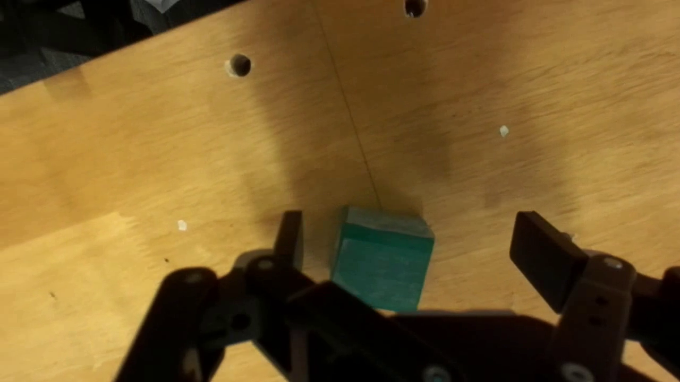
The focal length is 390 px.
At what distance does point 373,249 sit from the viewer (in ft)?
0.54

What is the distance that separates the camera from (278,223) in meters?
0.19

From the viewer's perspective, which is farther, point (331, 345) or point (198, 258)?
point (198, 258)

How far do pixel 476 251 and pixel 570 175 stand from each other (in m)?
0.06

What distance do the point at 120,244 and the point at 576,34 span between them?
0.768ft

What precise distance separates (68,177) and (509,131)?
0.689ft

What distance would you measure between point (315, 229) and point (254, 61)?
0.273 feet

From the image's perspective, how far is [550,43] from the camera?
0.17 meters

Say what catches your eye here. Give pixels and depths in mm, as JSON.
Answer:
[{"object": "green block", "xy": [383, 268], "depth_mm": 167}, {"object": "desk", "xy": [133, 170], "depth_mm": 187}]

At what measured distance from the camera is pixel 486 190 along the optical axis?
186 millimetres

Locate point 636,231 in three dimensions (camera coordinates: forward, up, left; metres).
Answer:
(0.190, -0.018, -0.144)

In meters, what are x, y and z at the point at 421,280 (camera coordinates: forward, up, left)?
(0.169, -0.038, -0.034)

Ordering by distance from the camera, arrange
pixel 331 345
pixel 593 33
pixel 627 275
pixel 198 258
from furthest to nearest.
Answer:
1. pixel 198 258
2. pixel 593 33
3. pixel 627 275
4. pixel 331 345

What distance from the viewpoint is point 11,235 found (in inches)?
7.74

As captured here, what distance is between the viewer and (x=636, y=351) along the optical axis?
20.7 centimetres

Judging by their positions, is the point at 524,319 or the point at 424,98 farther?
the point at 424,98

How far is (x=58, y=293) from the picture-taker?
0.20 meters

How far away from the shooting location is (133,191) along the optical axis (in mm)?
189
